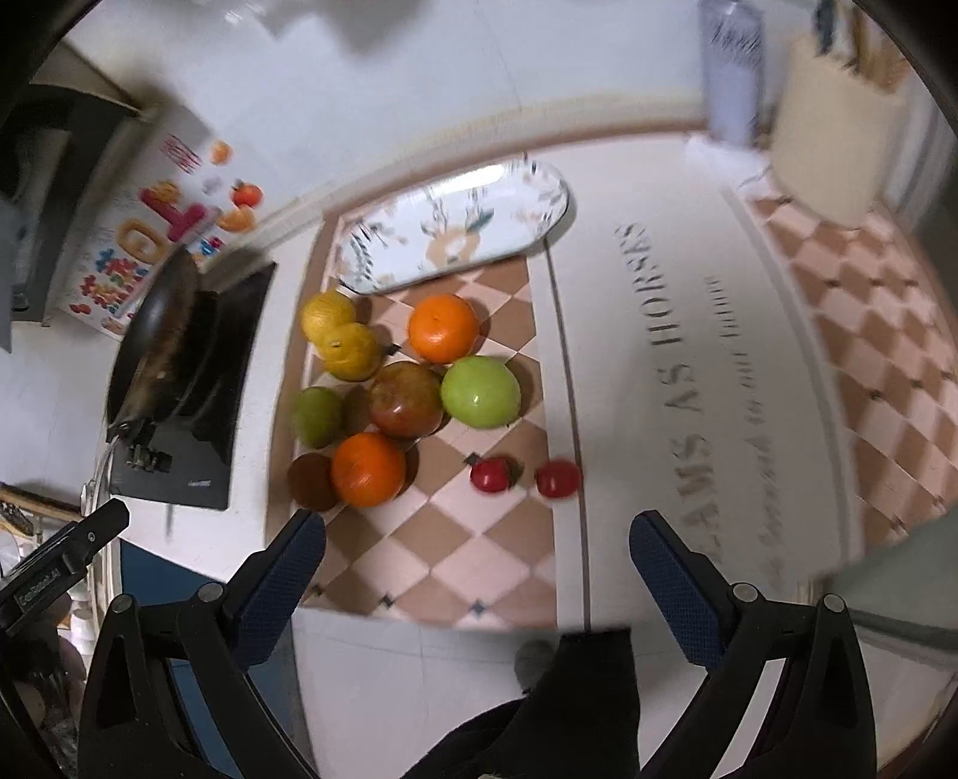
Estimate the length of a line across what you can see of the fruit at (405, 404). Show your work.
True span ≈ 6.3 cm
Opposite edges: (399, 361), (410, 440)
Span in the image = √((410 − 399)² + (440 − 361)²) = 80 px
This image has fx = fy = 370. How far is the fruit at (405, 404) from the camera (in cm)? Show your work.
Distance = focal length × true span ÷ span in the image = 370 × 6.3 ÷ 80 = 29.1 cm
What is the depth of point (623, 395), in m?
0.264
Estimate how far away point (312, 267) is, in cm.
46.2
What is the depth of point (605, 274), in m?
0.302
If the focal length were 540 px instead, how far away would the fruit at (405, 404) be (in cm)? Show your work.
Distance = focal length × true span ÷ span in the image = 540 × 6.3 ÷ 80 = 42.5 cm
